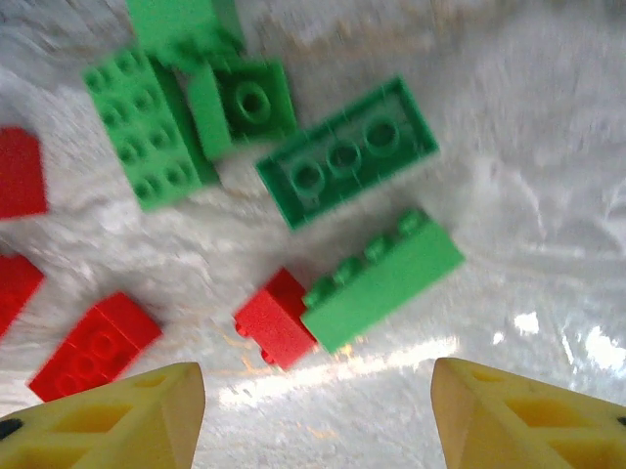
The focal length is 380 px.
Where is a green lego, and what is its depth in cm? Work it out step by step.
Position in the image: (138, 98)
Edge pixels: (117, 53), (182, 196)
Apparent size = √((182 - 117)² + (196 - 53)²) = 157 px
Real size ≈ 6.2 cm
Distance = focal length × real size / apparent size = 380 × 6.2 / 157 = 15.0 cm
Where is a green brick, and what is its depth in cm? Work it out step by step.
Position in the image: (403, 261)
Edge pixels: (310, 330), (444, 230)
Apparent size = √((444 - 310)² + (330 - 230)²) = 167 px
Real size ≈ 6.3 cm
Distance = focal length × real size / apparent size = 380 × 6.3 / 167 = 14.3 cm
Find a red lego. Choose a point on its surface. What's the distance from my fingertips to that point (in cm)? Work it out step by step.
Where the fingertips would meet: at (318, 379), depth ≈ 9.3 cm
Red lego: at (108, 339), depth ≈ 17.8 cm
Forward = object depth - fingertip depth = 17.8 - 9.3 = 8.5 cm
Right of the fingertips ≈ -9.8 cm
Down from the fingertips ≈ 1.4 cm
Straight-line distance = √(forward² + right² + down²) = √(8.5² + (-9.8)² + 1.4²) = 13.0 cm
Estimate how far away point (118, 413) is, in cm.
7.0
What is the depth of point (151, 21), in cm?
13.7
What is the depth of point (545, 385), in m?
0.074
